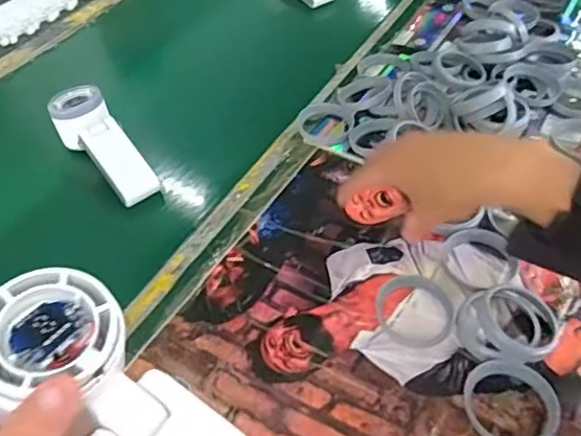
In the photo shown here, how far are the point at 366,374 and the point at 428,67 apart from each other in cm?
35.0

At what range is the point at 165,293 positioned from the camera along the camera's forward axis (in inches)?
19.86

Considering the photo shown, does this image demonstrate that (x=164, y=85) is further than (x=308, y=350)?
Yes

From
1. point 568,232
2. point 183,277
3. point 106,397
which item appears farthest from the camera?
point 183,277

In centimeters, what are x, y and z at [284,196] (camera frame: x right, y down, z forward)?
(-0.7, -2.2, 56.2)

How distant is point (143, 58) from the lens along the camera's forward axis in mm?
1900

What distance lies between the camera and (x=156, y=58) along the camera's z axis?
1.939 metres

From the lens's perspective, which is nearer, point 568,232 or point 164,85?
point 568,232

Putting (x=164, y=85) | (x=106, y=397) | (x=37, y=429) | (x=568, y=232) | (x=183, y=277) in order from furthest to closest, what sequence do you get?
(x=164, y=85) → (x=183, y=277) → (x=568, y=232) → (x=106, y=397) → (x=37, y=429)

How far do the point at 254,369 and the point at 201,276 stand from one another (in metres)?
0.098

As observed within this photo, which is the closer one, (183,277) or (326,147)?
(183,277)

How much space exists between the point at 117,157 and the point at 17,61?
0.322 meters

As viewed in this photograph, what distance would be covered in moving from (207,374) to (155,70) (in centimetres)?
167.9

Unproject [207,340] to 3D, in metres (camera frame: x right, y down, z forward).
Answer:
(-0.066, 0.093, 0.464)

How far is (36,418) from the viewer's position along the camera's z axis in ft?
0.673

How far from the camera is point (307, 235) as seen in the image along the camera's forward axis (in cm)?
52.9

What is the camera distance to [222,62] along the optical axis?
2101mm

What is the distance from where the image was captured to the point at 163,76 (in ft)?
6.533

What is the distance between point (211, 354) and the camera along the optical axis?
1.498 feet

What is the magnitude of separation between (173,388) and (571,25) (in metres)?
0.708

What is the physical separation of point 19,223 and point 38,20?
33.3 centimetres

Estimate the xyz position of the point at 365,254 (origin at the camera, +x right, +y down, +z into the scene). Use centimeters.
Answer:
(6.3, 3.0, 51.7)

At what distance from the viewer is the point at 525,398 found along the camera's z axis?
430 mm
